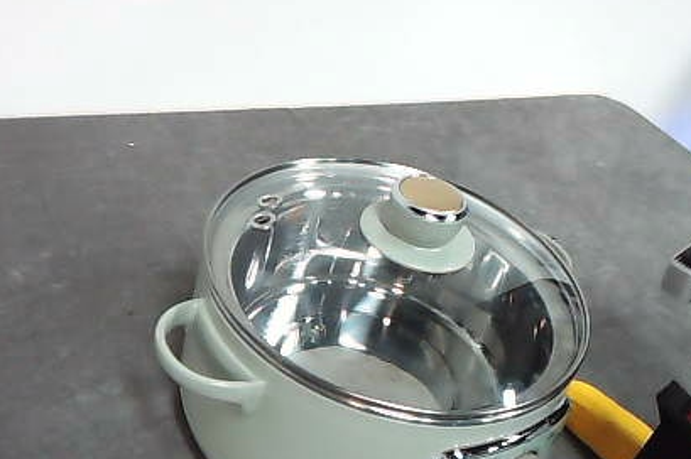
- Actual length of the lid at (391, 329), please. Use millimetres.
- 236 mm
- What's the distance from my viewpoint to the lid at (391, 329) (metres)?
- 0.594 m
